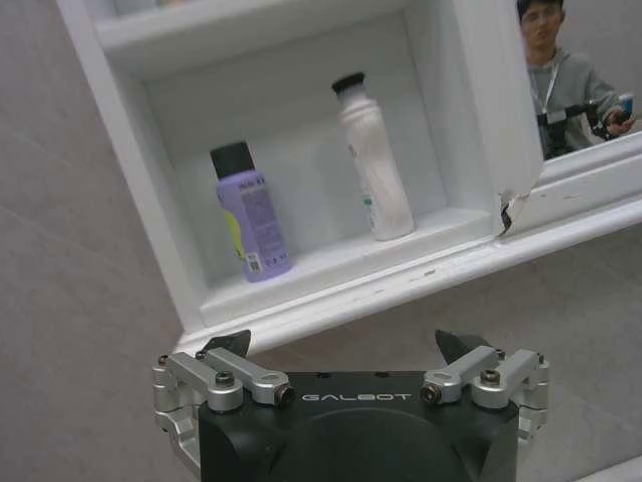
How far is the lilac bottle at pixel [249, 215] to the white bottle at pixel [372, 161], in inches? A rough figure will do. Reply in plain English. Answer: The 3D distance between the lilac bottle at pixel [249, 215] and the white bottle at pixel [372, 161] comes to 5 in.
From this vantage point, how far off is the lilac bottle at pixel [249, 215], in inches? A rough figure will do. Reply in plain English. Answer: By my estimate, the lilac bottle at pixel [249, 215] is 13 in from the camera.
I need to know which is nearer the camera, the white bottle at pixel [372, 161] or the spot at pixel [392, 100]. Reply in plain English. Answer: In the depth comparison of the white bottle at pixel [372, 161] and the spot at pixel [392, 100], the closer one is the white bottle at pixel [372, 161].
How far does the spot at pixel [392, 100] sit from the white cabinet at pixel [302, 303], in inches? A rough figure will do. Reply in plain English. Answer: Between the white cabinet at pixel [302, 303] and the spot at pixel [392, 100], the distance is 9 in.
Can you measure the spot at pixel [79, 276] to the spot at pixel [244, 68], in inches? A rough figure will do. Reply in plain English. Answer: Going straight from the spot at pixel [79, 276] to the spot at pixel [244, 68] covers 11 in.
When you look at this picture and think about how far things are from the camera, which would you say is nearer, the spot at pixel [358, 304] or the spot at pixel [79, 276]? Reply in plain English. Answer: The nearer to the camera, of the spot at pixel [358, 304] and the spot at pixel [79, 276], is the spot at pixel [358, 304].
